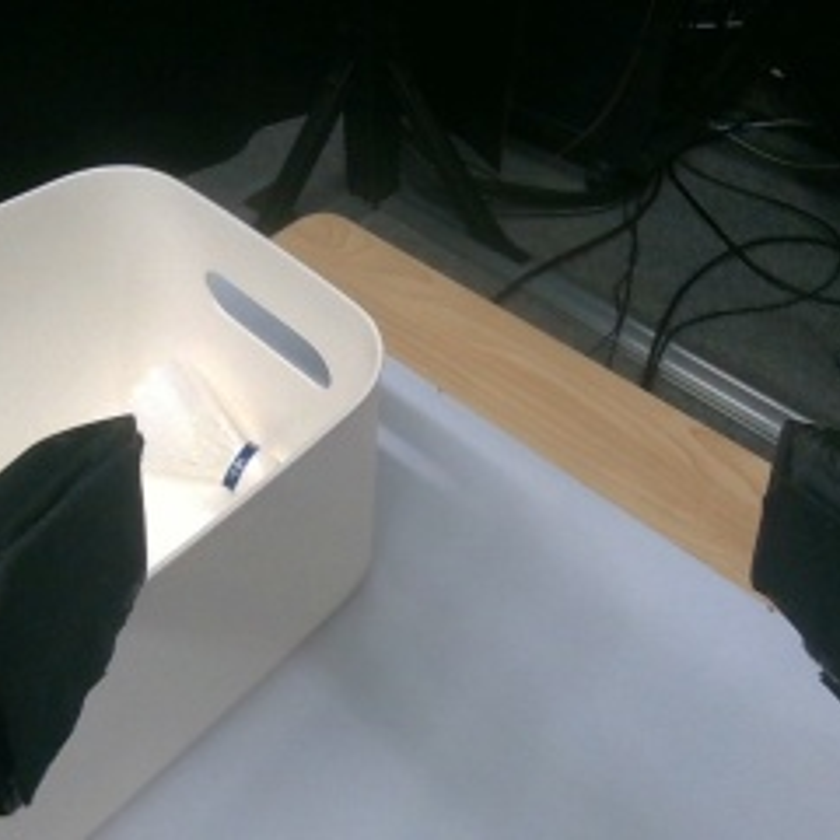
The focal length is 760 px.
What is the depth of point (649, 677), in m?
0.333
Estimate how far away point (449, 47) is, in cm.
135.9
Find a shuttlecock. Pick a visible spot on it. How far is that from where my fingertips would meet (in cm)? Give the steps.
Where the fingertips would meet: at (433, 463), depth ≈ 11.2 cm
Shuttlecock: at (197, 446), depth ≈ 37.9 cm
Ahead = object depth - fingertip depth = 37.9 - 11.2 = 26.7 cm
Right of the fingertips ≈ -9.6 cm
Down from the fingertips ≈ 0.7 cm
Distance = √(ahead² + right² + down²) = √(26.7² + (-9.6)² + 0.7²) = 28.4 cm
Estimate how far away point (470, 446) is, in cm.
41.4
